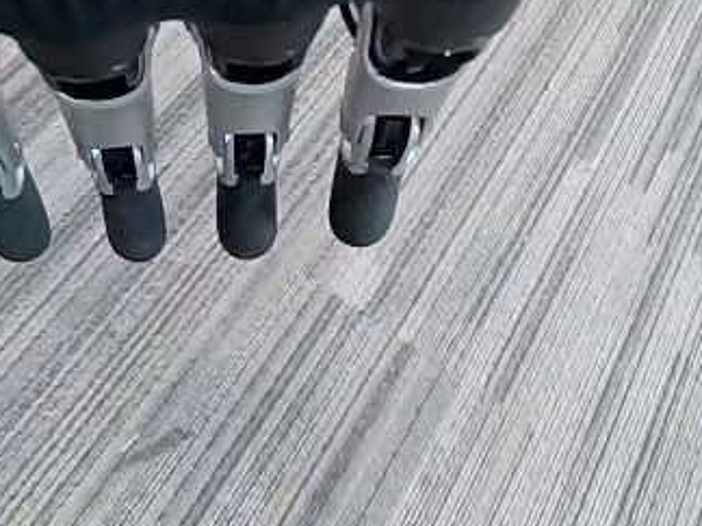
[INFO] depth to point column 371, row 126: 12.8 cm
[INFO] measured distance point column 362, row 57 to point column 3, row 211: 9.1 cm
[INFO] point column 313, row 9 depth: 7.7 cm
